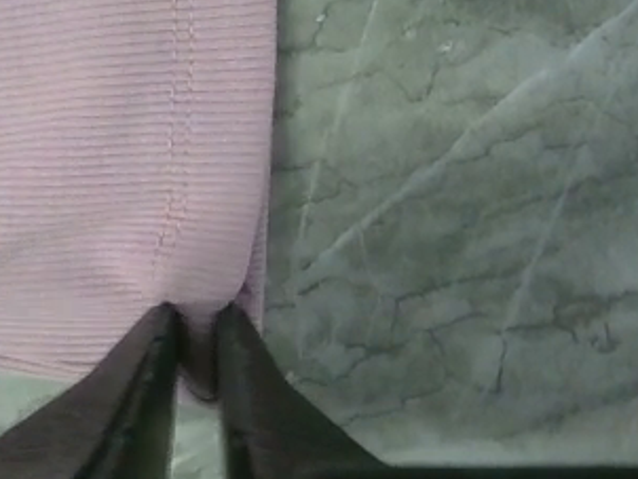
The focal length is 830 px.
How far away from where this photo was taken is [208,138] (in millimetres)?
143

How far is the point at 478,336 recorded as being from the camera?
157 mm

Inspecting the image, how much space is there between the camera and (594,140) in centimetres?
14.5

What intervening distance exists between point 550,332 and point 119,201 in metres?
0.082

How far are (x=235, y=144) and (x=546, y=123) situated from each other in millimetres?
52

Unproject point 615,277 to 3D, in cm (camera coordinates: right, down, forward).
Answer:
(5.2, 0.7, 15.3)

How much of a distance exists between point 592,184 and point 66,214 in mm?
92

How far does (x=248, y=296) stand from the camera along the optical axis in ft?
0.499

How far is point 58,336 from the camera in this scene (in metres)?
0.155

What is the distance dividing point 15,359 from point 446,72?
97 millimetres

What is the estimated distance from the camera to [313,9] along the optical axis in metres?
0.138

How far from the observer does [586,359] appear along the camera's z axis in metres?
0.158

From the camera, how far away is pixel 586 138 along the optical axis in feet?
0.474

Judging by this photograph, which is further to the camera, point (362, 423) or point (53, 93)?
point (362, 423)

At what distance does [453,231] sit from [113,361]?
66 mm

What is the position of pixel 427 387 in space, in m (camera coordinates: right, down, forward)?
(0.020, 0.028, 0.160)

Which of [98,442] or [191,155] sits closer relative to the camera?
[98,442]

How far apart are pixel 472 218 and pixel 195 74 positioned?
0.054m

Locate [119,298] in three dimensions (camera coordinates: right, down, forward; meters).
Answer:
(-0.037, 0.011, 0.152)

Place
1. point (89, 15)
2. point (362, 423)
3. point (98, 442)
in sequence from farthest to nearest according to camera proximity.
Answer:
1. point (362, 423)
2. point (89, 15)
3. point (98, 442)

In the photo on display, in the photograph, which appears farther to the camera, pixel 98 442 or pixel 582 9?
pixel 582 9

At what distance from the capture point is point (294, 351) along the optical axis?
15.8 centimetres

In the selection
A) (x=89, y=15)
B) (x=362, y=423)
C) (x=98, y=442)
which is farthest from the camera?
(x=362, y=423)
